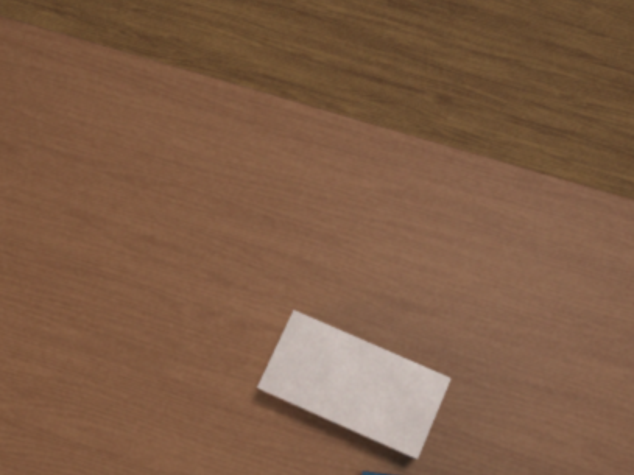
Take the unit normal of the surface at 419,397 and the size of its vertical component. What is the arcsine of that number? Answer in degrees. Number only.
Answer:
90
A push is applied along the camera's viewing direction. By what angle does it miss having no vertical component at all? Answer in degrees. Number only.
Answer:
73
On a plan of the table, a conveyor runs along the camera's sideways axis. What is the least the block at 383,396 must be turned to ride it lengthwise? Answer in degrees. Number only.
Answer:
25
